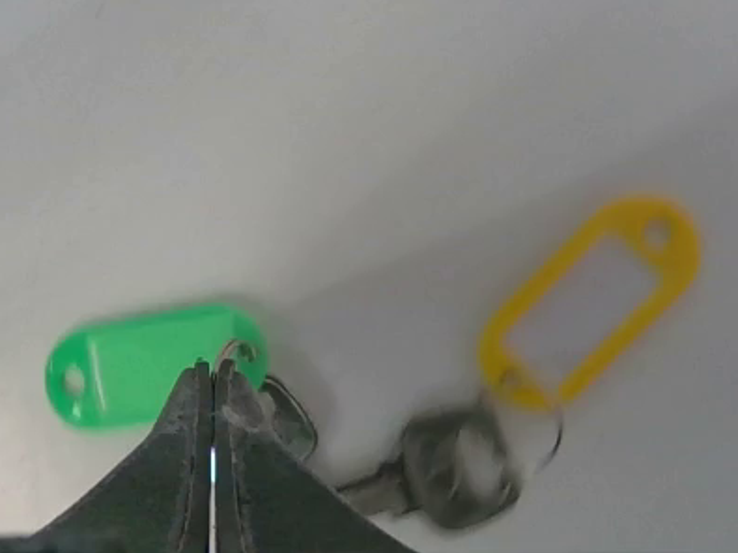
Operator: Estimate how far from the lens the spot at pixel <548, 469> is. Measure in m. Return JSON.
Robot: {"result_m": 0.167}
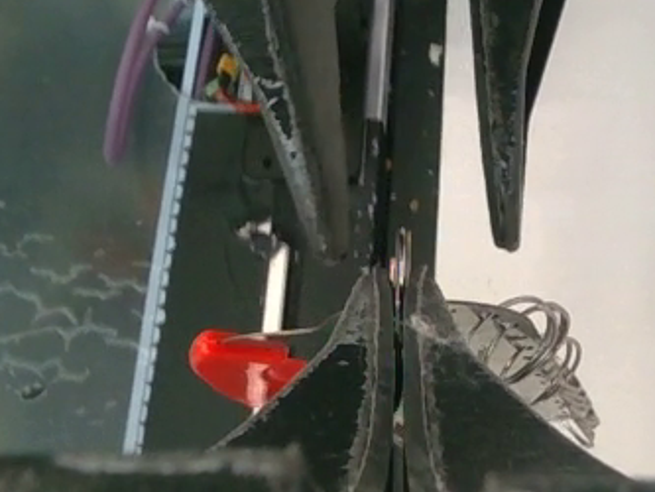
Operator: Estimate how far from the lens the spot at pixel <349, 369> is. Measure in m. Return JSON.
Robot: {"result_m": 0.100}
